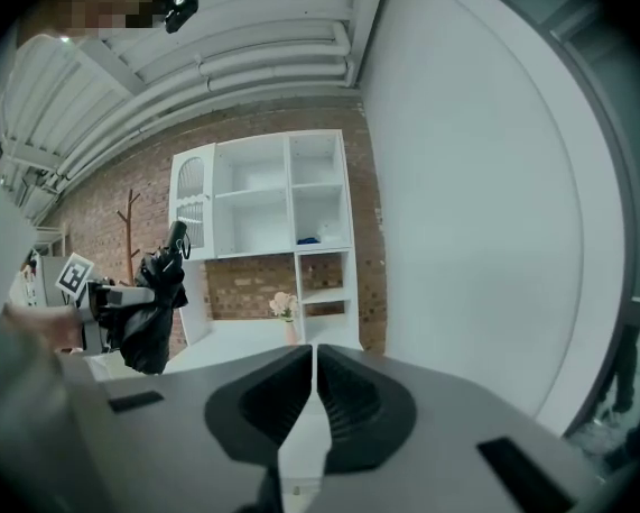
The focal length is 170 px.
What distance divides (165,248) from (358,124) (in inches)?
58.53

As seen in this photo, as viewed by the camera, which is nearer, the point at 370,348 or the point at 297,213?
the point at 297,213

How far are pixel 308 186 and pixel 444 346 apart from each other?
97.6 cm

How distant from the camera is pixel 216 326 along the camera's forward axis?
1.013m

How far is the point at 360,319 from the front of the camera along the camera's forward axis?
1.164 m

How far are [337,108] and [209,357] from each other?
6.291 ft

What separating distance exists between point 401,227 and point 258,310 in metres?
1.072

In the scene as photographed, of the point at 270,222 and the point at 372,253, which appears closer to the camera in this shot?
the point at 270,222

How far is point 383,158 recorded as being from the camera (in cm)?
102.4

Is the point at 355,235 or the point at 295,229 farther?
the point at 355,235

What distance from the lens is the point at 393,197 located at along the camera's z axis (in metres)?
0.974

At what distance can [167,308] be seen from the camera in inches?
9.08

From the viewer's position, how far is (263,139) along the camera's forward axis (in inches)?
32.06

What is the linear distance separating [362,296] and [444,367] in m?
0.672

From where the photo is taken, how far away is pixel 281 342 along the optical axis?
2.872ft

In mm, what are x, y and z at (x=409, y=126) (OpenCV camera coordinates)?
(456, -663, 691)

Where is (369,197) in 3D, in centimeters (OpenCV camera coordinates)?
(35.0, -42.2, 115.2)

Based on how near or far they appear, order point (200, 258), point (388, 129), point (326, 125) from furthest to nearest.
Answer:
point (326, 125)
point (388, 129)
point (200, 258)

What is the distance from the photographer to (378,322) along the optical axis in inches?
46.20

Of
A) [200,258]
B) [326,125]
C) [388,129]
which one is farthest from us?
[326,125]

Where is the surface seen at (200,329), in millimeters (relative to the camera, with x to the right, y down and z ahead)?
(-773, 467, 902)

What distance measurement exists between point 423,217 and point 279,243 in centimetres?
80.4

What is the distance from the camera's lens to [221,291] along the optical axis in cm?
109.1
